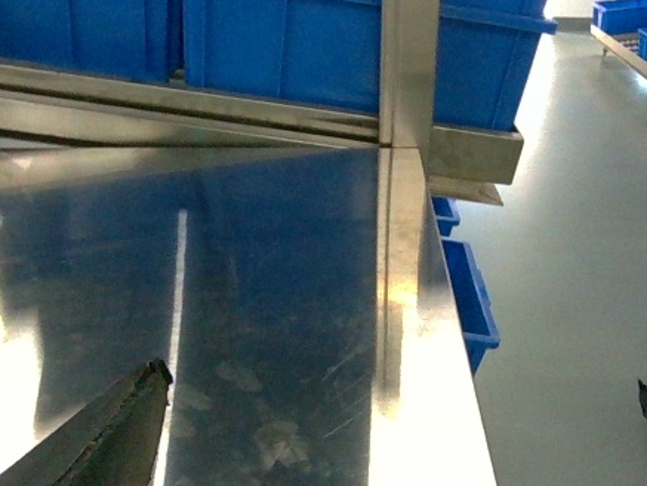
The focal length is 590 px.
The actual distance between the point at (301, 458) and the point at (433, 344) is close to 133 millimetres.
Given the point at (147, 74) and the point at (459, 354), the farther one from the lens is the point at (147, 74).
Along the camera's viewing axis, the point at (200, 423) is 365 millimetres out.
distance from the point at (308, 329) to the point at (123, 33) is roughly 587 millimetres
